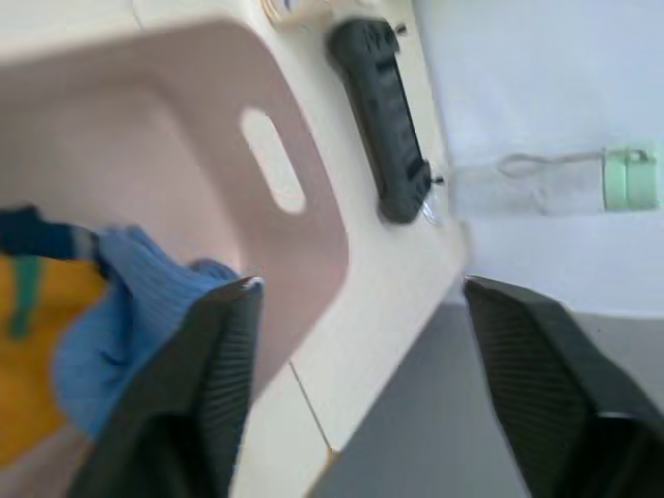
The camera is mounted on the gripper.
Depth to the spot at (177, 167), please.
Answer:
25.7 centimetres or so.
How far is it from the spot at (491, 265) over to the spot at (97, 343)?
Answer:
approx 62.4 centimetres
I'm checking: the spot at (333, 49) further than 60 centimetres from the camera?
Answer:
Nope.
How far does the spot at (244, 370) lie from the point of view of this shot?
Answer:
I'd estimate 8.2 centimetres.
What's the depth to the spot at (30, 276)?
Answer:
It's about 16.1 centimetres away.
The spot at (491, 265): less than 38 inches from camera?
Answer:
Yep.
